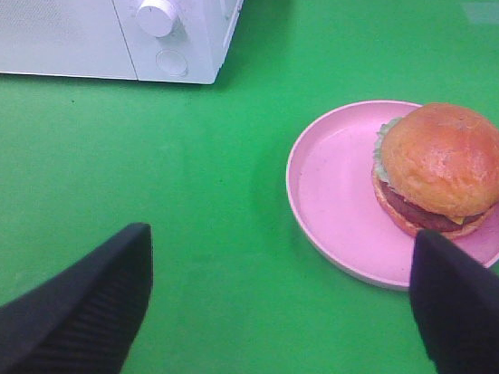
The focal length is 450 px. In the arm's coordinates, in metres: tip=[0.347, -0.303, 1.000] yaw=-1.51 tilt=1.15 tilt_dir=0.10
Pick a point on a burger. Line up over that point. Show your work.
Burger: pixel (445, 168)
Where the gripper would land: below the picture
Offset right in the picture: about 0.112 m
Offset up in the picture: about 0.162 m
Picture right, in the arm's axes = (cos(yaw), sin(yaw)) = (cos(-1.51), sin(-1.51)) = (0.061, -0.998)
Picture up, in the arm's axes = (-sin(yaw), cos(yaw)) = (0.998, 0.061)
Move = offset right * picture right + offset up * picture up = 0.112 * (0.061, -0.998) + 0.162 * (0.998, 0.061) = (0.169, -0.102) m
New position = tip + move = (0.347, -0.303) + (0.169, -0.102) = (0.516, -0.405) m
Length of the move = sqrt(0.169^2 + (-0.102)^2) = 0.197 m
Lined up before the move (within 0.02 m)? 0.197 >= 0.02, so no
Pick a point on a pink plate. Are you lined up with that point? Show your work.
Pink plate: pixel (331, 185)
Where the gripper would land: below the picture
Offset right in the picture: about 0.033 m
Offset up in the picture: about 0.219 m
Picture right, in the arm's axes = (cos(yaw), sin(yaw)) = (cos(-1.51), sin(-1.51)) = (0.061, -0.998)
Picture up, in the arm's axes = (-sin(yaw), cos(yaw)) = (0.998, 0.061)
Move = offset right * picture right + offset up * picture up = 0.033 * (0.061, -0.998) + 0.219 * (0.998, 0.061) = (0.221, -0.020) m
New position = tip + move = (0.347, -0.303) + (0.221, -0.020) = (0.568, -0.323) m
Length of the move = sqrt(0.221^2 + (-0.020)^2) = 0.222 m
Lined up (within 0.02 m)? 0.222 >= 0.02, so no
